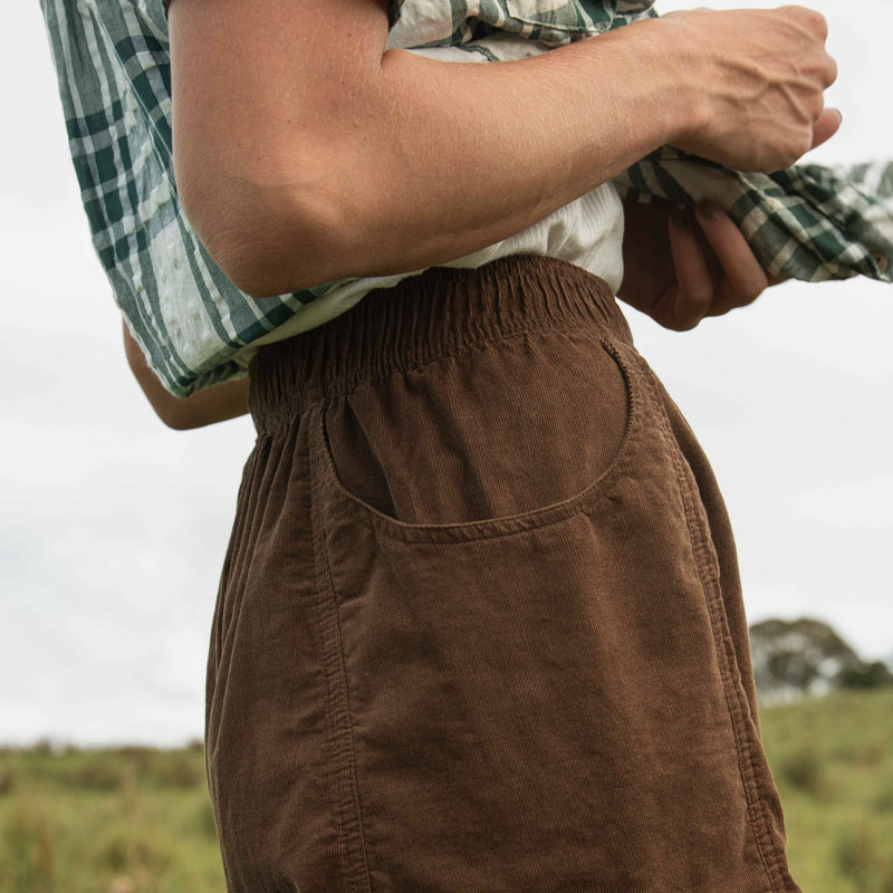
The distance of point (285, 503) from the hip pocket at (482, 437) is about 12.2 cm.
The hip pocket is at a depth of 82.9 cm.
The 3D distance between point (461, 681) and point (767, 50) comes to 45.9 cm.
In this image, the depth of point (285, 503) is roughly 86.6 cm.
